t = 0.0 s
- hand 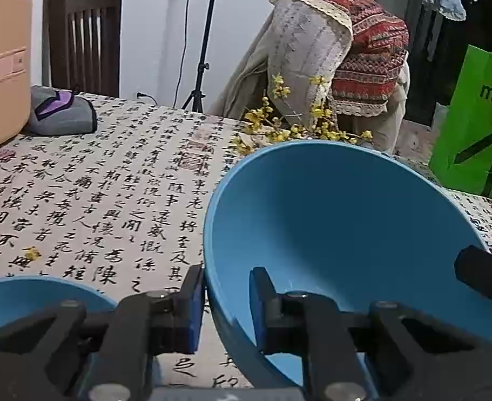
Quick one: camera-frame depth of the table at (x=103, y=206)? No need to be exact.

47 cm

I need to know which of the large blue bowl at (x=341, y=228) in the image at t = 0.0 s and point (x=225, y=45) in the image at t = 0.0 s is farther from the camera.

Point (x=225, y=45) in the image at t = 0.0 s

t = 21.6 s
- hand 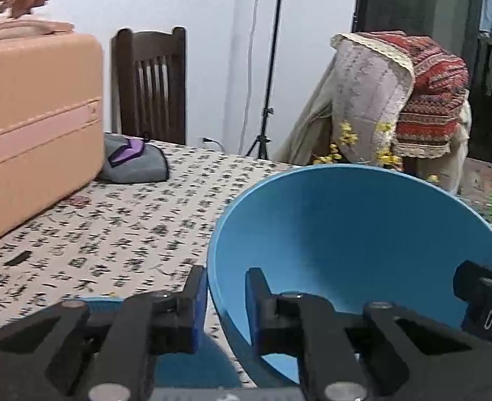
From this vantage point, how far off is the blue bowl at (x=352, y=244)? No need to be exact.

25 cm

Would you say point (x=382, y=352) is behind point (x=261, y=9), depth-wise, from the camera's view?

Nope

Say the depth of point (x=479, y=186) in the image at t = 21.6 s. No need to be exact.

302 cm

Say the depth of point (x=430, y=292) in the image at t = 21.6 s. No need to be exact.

22 cm

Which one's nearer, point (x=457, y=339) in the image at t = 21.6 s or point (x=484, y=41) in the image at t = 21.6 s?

Point (x=457, y=339) in the image at t = 21.6 s

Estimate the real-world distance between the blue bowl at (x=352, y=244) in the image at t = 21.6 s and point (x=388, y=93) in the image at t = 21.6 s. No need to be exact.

100 cm

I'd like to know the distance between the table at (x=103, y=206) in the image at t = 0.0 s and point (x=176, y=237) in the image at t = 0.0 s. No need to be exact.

10 cm

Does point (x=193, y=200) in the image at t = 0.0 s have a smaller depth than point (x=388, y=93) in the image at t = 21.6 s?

Yep

